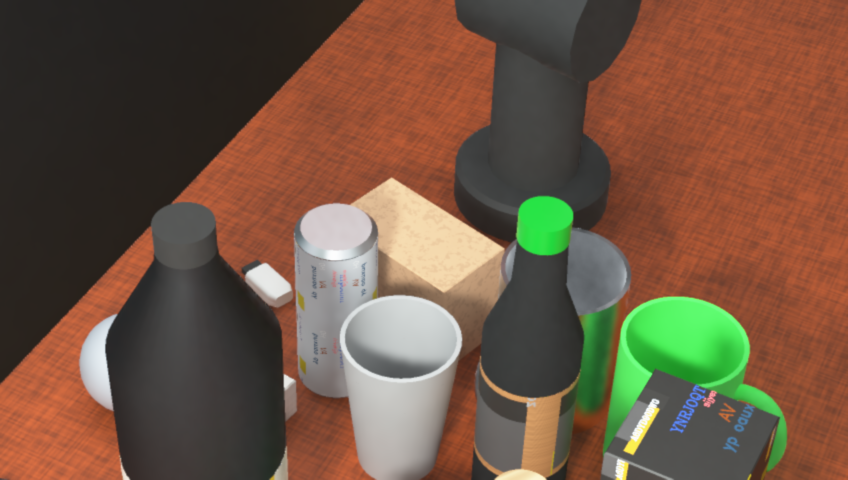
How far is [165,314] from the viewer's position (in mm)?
784

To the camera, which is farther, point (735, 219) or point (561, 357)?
point (735, 219)

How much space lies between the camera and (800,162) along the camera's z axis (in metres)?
1.318

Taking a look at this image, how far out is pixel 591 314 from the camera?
1.023 m

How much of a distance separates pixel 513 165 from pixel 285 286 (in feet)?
0.625

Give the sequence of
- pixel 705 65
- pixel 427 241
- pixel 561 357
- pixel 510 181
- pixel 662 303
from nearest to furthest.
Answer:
1. pixel 561 357
2. pixel 662 303
3. pixel 427 241
4. pixel 510 181
5. pixel 705 65

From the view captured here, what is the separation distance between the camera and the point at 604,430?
110.0 centimetres

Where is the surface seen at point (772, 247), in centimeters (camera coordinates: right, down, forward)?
(26.1, 0.6, 124.1)

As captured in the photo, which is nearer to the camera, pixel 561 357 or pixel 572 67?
pixel 561 357

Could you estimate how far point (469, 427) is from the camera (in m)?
1.099

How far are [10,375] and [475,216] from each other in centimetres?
35.6

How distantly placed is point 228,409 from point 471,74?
64.4 cm

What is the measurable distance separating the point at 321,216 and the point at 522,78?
20.2 cm

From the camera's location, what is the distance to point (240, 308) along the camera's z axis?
0.799 meters

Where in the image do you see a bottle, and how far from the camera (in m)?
(196, 364), 0.789 m

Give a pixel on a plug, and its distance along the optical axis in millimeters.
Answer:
(267, 283), 1177 millimeters

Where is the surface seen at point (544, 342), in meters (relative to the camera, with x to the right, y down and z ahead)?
(0.069, 0.058, 0.942)

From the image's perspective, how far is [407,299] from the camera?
103.4 cm

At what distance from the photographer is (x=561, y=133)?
47.05 inches
